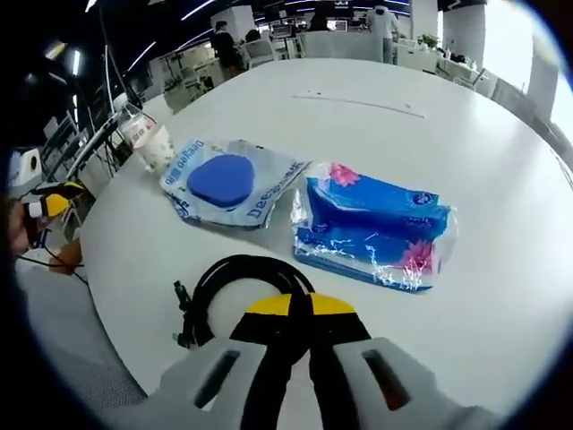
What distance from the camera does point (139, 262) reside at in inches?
6.96

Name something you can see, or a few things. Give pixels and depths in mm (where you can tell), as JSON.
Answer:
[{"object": "cable", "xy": [237, 287]}, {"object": "tissue pack", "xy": [376, 227], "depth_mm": 145}, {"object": "bottle", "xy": [134, 124]}, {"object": "pouch", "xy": [231, 182], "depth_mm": 210}]

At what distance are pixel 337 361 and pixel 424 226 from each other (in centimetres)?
12.4

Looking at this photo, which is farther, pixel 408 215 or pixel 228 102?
pixel 228 102

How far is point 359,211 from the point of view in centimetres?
14.5

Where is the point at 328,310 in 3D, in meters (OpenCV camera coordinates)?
(0.016, 0.050, 0.083)

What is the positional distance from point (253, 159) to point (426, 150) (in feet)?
0.80

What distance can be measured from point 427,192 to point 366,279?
126 millimetres

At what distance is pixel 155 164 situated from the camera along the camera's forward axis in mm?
238

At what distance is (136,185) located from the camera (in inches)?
11.32

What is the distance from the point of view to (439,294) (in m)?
0.11

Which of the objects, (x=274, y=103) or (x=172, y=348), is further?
(x=274, y=103)

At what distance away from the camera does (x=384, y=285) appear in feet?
0.42

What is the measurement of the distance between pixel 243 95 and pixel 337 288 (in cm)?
53.2

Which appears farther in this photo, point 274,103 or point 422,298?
point 274,103

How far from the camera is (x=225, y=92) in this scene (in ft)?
1.74

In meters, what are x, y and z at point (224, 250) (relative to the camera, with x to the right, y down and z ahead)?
(-0.069, 0.040, 0.173)

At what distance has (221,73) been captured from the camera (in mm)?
2888
